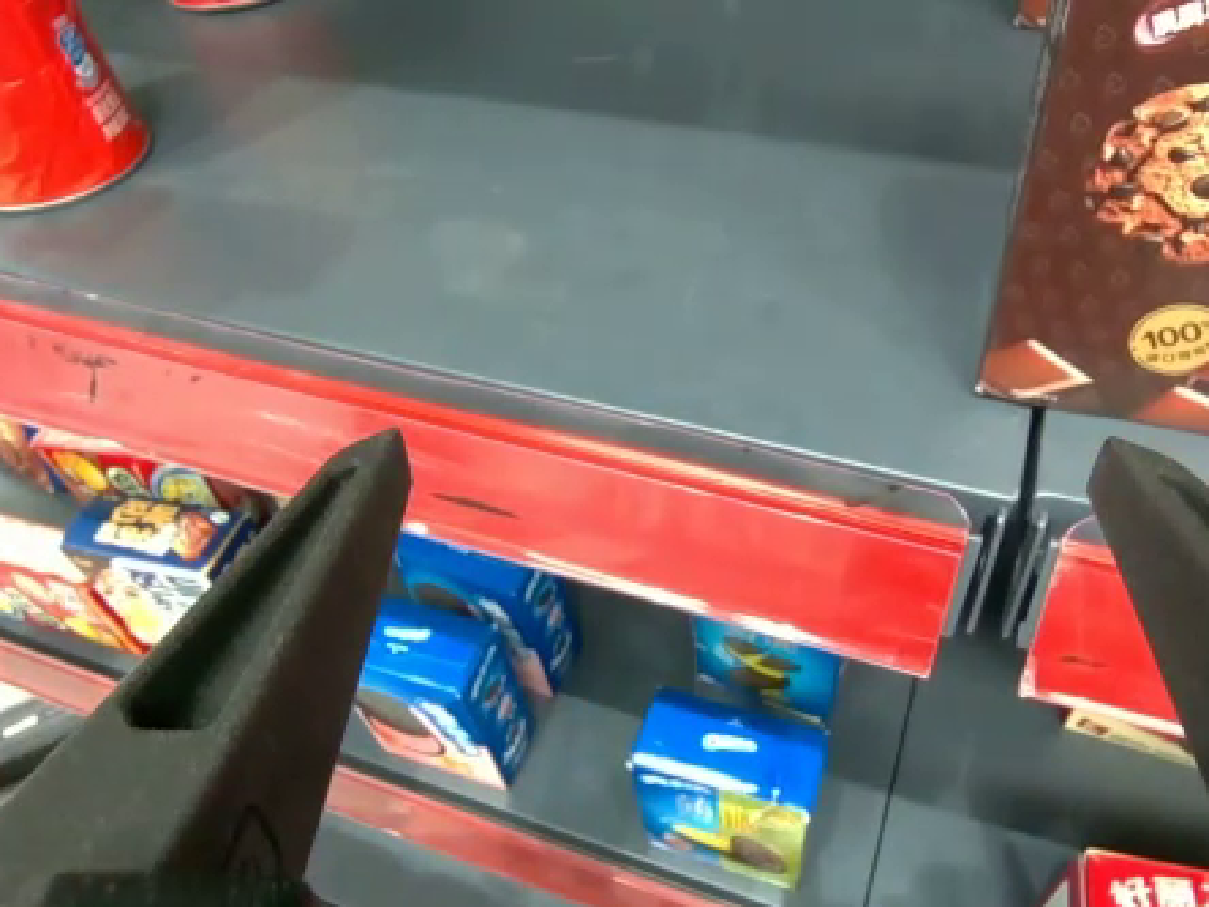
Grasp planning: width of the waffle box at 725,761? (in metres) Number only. 0.097
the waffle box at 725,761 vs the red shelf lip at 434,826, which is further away red shelf lip
